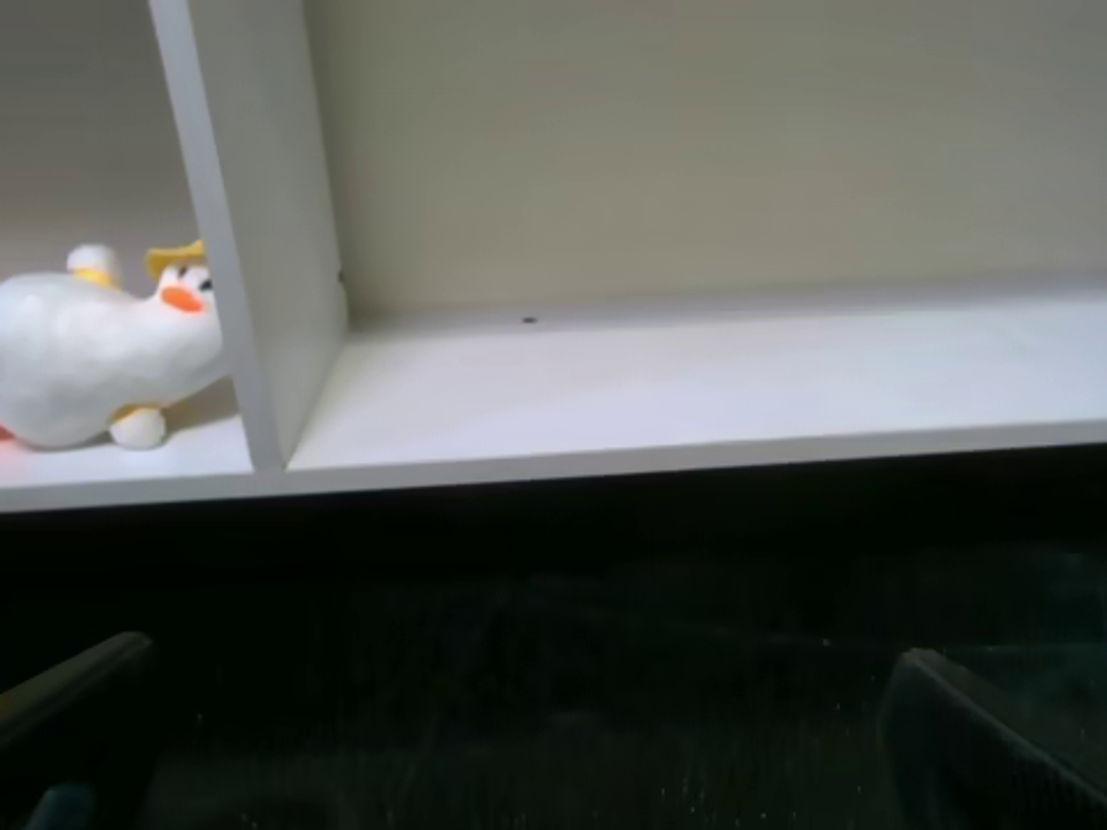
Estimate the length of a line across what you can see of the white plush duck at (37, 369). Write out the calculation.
Actual span: about 7.5 cm
Endpoints: (32, 276), (42, 446)
Apparent span = sqrt((42 - 32)^2 + (446 - 276)^2) = 170 px
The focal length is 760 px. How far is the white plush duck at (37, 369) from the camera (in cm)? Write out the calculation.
Depth = focal length * actual span / apparent span = 760 * 7.5 / 170 = 33.5 cm
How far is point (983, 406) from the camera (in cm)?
34.0
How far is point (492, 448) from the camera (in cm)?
32.2
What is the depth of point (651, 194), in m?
0.456
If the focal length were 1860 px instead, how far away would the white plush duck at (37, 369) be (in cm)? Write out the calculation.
Depth = focal length * actual span / apparent span = 1860 * 7.5 / 170 = 82.1 cm
